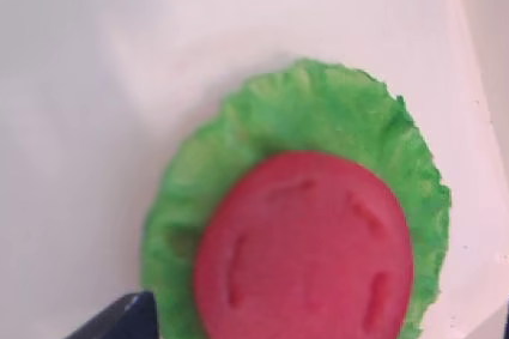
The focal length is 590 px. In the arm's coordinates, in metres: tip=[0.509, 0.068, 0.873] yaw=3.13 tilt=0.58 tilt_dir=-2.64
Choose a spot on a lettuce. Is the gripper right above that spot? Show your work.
Lettuce: at (417, 177)
Where the gripper would land: (229, 259)
Gap right in the image ≈ 0.087 m
Gap up in the image ≈ 0.018 m
Image right, in the arm's axes = (cos(yaw), sin(yaw)) = (cos(3.13), sin(3.13)) = (-1.000, 0.012)
Image up, in the arm's axes = (-sin(yaw), cos(yaw)) = (-0.012, -1.000)
Move = gap right × image right + gap up × image up = 0.087 × (-1.000, 0.012) + 0.018 × (-0.012, -1.000) = (-0.087, -0.017) m
New position = tip + move = (0.509, 0.068) + (-0.087, -0.017) = (0.422, 0.051) m
Length of the move = √((-0.087)² + (-0.017)²) = 0.089 m
Lined up (within 0.02 m)? 0.089 ≥ 0.02, so no
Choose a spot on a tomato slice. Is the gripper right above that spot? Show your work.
Tomato slice: at (302, 277)
Where the gripper would land: (229, 259)
Gap right in the image ≈ 0.023 m
Gap up in the image ≈ -0.008 m
Image right, in the arm's axes = (cos(yaw), sin(yaw)) = (cos(3.13), sin(3.13)) = (-1.000, 0.012)
Image up, in the arm's axes = (-sin(yaw), cos(yaw)) = (-0.012, -1.000)
Move = gap right × image right + gap up × image up = 0.023 × (-1.000, 0.012) + (-0.008) × (-0.012, -1.000) = (-0.023, 0.008) m
New position = tip + move = (0.509, 0.068) + (-0.023, 0.008) = (0.486, 0.076) m
Length of the move = √((-0.023)² + 0.008²) = 0.024 m
Lined up (within 0.02 m)? 0.024 ≥ 0.02, so no
